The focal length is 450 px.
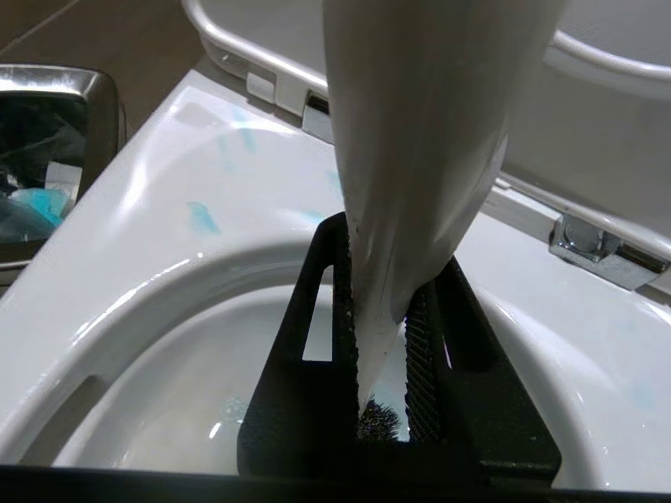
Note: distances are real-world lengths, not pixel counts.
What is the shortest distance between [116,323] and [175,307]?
1.57 inches

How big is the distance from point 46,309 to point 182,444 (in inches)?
5.76

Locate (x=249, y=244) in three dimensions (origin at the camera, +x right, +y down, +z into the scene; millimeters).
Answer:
(-50, -4, 259)

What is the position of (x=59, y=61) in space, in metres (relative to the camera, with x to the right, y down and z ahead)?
(-0.335, -0.231, 0.537)

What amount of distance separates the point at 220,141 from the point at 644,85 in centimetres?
22.3

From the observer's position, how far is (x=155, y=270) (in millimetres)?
240

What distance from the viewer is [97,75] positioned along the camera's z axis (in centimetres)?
43.9

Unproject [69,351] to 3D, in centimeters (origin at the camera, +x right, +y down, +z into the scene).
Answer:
(-12.9, 4.8, 21.5)

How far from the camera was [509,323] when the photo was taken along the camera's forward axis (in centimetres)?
26.1

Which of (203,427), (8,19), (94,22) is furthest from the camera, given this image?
(94,22)

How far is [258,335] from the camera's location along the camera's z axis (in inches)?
12.74

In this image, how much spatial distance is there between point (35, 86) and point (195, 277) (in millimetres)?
333

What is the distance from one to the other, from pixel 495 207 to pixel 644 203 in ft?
0.252

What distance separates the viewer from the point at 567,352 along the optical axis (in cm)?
25.8

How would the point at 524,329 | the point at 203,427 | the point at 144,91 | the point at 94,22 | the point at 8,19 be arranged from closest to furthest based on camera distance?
the point at 524,329 → the point at 203,427 → the point at 8,19 → the point at 94,22 → the point at 144,91

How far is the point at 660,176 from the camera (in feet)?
0.725

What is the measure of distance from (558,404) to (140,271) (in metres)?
0.239

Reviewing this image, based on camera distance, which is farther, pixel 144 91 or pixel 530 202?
pixel 144 91

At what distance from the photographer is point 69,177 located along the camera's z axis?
1.678 ft

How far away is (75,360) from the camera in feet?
0.716

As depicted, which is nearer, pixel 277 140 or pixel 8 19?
pixel 277 140

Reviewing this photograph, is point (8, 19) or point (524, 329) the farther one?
point (8, 19)

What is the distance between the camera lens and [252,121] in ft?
0.950
